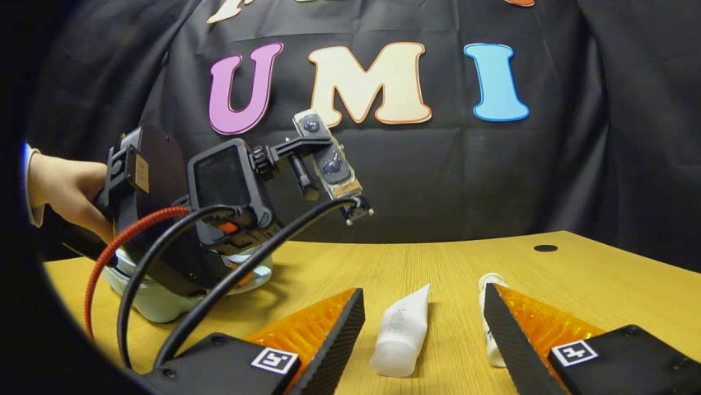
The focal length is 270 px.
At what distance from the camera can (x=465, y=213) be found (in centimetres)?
71.6

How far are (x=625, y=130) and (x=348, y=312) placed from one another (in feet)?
3.558

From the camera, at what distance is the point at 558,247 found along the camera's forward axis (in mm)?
474

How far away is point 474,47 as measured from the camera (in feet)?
2.294

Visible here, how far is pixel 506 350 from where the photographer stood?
0.078 metres

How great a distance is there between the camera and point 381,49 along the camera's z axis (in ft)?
2.440

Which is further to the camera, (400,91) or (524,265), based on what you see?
(400,91)

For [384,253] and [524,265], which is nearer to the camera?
[524,265]

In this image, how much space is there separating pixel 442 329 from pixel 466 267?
238 mm

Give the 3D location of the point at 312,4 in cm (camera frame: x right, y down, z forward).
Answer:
(-22.7, -86.3, 80.0)

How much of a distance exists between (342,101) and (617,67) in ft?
3.540

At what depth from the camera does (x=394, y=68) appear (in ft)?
2.390

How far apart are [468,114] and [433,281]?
0.582m

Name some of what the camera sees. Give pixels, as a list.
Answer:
- suitcase (148, 298)
- pump bottle (494, 353)
- tube (399, 331)
- tabletop (634, 285)

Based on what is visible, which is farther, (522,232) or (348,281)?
(522,232)

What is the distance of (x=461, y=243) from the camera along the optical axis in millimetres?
652

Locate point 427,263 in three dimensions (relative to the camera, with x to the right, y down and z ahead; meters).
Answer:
(0.158, 0.162, 0.528)

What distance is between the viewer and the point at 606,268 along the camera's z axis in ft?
0.941
